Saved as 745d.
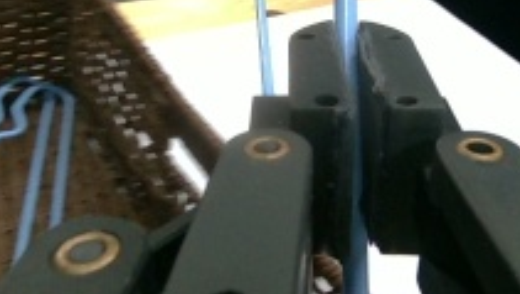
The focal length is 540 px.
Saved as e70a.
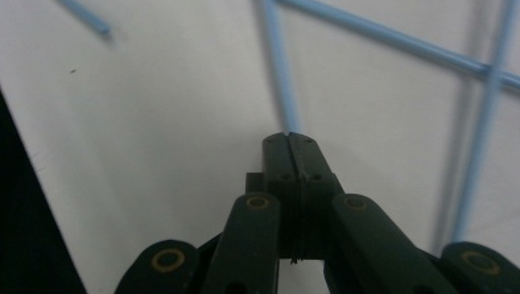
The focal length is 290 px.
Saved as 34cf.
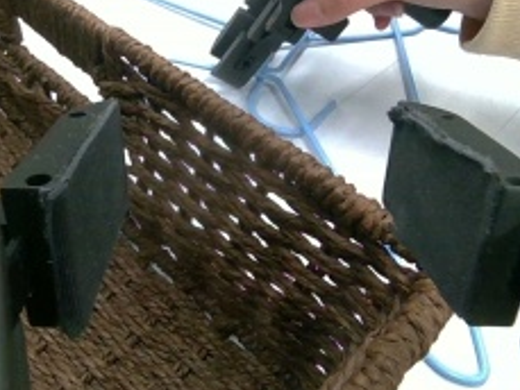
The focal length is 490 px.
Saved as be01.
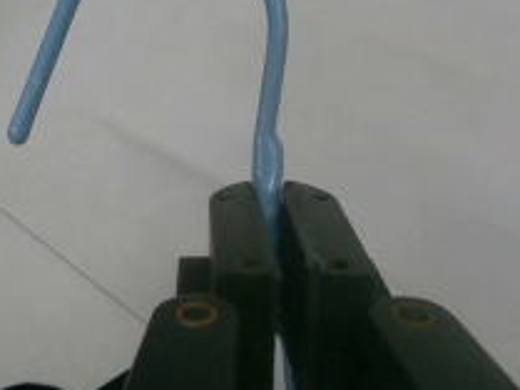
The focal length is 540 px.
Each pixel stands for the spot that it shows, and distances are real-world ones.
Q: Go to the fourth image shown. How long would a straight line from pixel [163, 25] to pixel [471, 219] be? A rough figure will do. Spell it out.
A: one hundred thirty millimetres
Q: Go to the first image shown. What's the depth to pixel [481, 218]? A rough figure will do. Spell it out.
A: sixty-four millimetres
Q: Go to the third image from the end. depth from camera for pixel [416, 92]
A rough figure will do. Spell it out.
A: one hundred seventeen millimetres
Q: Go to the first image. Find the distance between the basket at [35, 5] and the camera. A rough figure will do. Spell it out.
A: three hundred seventy-nine millimetres
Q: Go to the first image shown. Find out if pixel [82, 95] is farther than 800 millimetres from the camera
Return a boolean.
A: false
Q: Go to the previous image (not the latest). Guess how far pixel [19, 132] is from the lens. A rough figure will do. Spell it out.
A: two hundred eighty-two millimetres
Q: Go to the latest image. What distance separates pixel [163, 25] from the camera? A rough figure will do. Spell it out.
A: two hundred six millimetres
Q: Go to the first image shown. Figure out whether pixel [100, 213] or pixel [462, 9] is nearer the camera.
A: pixel [100, 213]
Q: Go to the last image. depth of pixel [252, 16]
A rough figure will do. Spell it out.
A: two hundred four millimetres
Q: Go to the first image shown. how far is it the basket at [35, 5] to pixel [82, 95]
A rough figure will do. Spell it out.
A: seventy-one millimetres
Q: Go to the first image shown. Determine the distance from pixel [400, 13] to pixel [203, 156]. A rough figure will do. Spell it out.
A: four hundred eighty-eight millimetres
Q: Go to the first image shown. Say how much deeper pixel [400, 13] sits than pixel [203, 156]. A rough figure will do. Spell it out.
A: three hundred ninety-five millimetres
